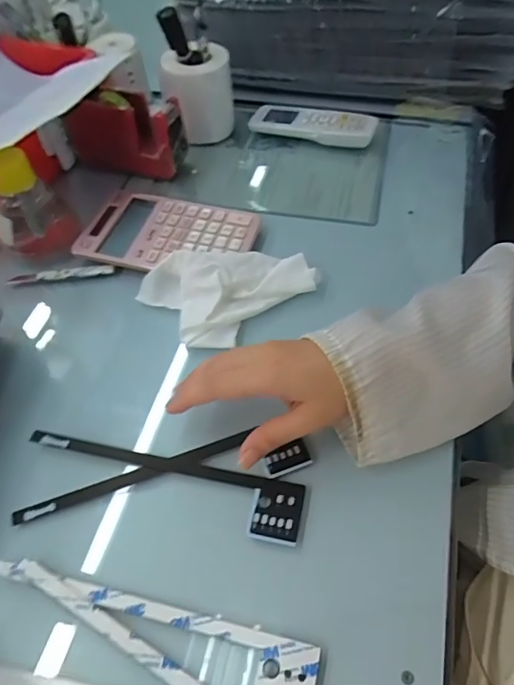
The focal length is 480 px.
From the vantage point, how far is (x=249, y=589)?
0.317 m

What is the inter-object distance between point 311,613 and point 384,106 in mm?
621

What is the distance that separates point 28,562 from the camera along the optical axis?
331 mm

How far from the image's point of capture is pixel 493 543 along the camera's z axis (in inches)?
14.05

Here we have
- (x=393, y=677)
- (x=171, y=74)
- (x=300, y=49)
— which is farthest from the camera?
(x=300, y=49)

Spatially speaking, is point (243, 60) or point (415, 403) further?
point (243, 60)

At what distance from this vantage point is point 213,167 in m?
0.611

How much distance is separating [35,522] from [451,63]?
68.2cm

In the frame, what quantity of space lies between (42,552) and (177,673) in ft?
0.410

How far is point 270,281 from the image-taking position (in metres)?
0.460

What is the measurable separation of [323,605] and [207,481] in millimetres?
119

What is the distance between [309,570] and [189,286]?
27.0 cm

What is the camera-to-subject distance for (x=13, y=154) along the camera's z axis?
18.02 inches

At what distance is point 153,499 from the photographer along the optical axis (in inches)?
14.03

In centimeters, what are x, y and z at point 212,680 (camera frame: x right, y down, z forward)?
(-2.7, 20.6, 28.5)

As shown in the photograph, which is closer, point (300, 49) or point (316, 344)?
point (316, 344)

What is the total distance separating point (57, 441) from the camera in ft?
1.259

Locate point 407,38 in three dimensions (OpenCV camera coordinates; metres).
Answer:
(0.190, -0.381, 0.611)

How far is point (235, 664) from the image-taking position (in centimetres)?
29.0

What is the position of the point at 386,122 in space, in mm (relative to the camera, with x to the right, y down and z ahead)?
(173, -291, 641)

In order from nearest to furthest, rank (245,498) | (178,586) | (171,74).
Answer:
(178,586) → (245,498) → (171,74)

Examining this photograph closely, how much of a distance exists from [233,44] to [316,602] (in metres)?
0.654
